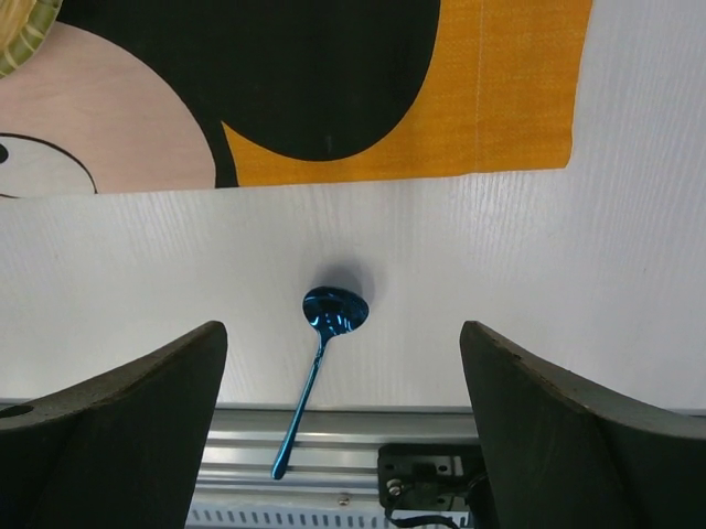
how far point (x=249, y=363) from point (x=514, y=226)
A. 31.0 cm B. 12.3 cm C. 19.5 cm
C
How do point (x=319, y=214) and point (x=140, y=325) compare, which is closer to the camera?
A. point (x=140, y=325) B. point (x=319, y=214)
B
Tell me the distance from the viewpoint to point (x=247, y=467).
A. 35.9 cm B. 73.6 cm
A
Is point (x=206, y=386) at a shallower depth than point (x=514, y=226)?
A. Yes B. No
A
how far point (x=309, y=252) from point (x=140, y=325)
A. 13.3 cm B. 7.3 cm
A
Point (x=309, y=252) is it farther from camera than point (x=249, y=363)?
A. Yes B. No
B
